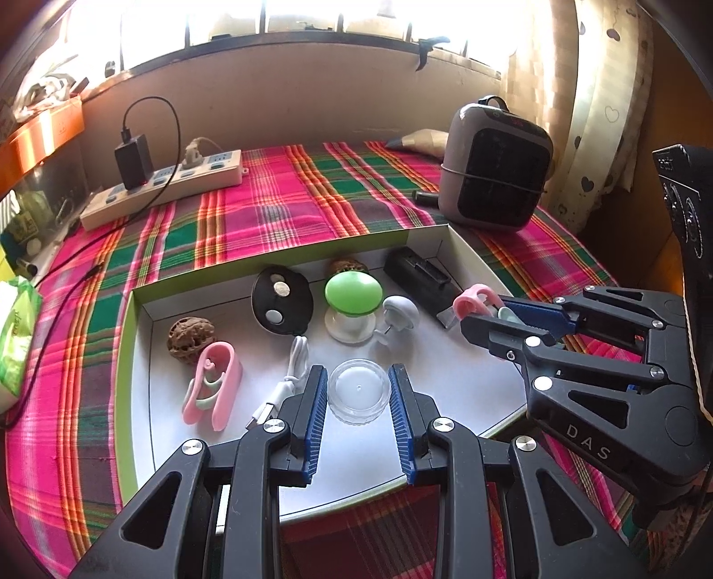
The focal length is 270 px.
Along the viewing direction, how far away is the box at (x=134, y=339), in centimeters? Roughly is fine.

around 13 cm

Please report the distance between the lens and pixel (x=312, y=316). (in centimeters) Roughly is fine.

around 17 cm

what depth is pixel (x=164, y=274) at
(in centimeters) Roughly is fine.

around 19 cm

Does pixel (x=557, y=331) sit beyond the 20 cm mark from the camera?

no

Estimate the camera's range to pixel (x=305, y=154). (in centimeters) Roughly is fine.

around 38 cm

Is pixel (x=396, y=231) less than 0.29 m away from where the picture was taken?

yes

